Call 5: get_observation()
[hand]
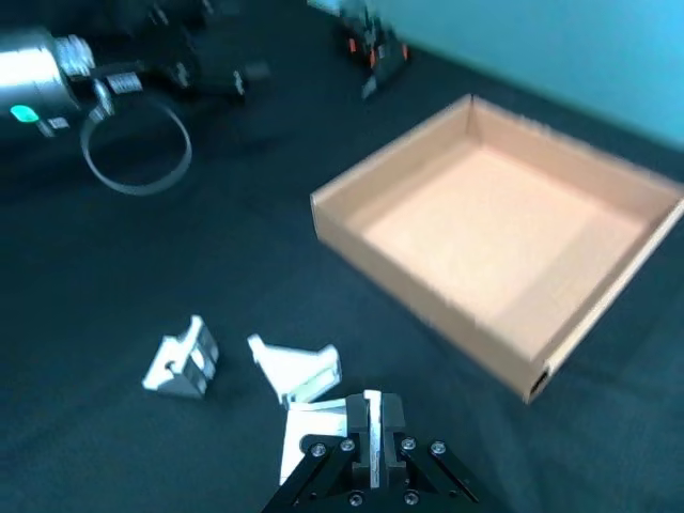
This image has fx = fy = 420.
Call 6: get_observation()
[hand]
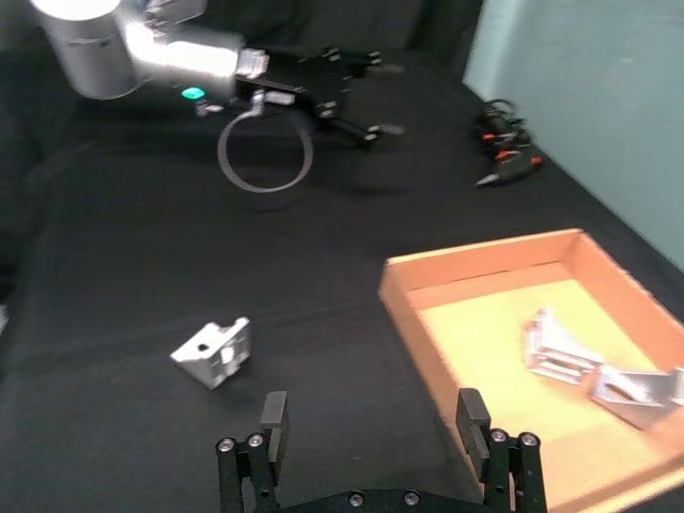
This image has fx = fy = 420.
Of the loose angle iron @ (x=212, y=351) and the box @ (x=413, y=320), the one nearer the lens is the loose angle iron.
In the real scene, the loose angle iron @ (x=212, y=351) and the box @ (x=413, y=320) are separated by 140 millimetres, point to point.
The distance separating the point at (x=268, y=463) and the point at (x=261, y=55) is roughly 336 millimetres.
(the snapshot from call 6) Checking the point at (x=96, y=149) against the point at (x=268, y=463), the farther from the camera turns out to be the point at (x=96, y=149).
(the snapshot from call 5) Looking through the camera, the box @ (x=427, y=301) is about 276 millimetres away.
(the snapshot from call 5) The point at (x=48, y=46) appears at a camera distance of 292 millimetres.
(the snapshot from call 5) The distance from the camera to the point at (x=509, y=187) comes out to 378 millimetres.
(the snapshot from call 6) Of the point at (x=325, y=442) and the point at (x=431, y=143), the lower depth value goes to the point at (x=325, y=442).
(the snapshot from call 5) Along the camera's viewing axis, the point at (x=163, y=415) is 259 millimetres out.
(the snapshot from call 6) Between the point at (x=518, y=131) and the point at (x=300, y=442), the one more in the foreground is the point at (x=300, y=442).
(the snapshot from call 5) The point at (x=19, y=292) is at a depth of 327 millimetres.
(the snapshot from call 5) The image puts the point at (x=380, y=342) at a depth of 284 millimetres.
